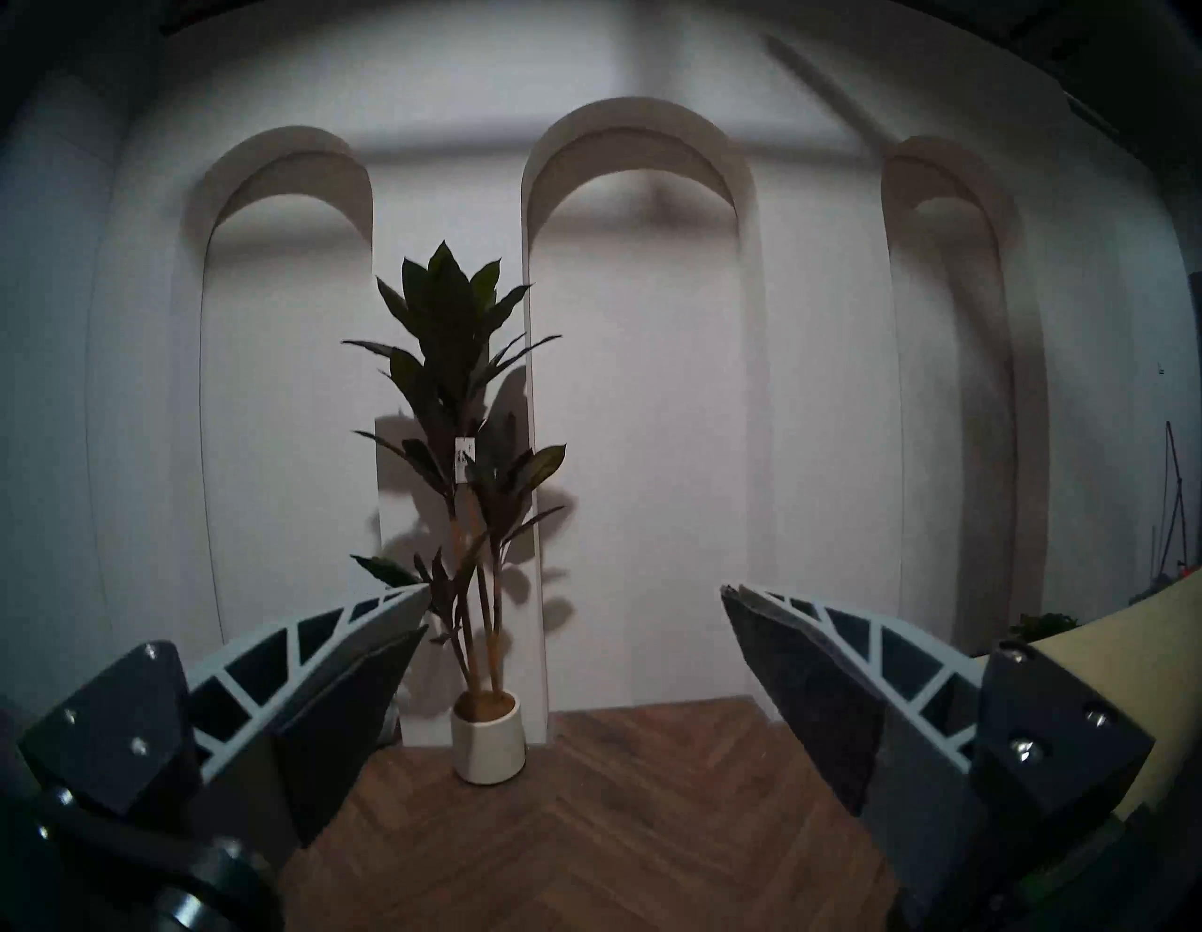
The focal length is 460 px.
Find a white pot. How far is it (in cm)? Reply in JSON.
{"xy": [486, 749], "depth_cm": 125.6}
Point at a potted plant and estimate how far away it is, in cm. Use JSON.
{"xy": [452, 312], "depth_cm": 112.3}
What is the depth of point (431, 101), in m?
1.38
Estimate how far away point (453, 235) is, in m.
1.41
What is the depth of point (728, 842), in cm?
99.9
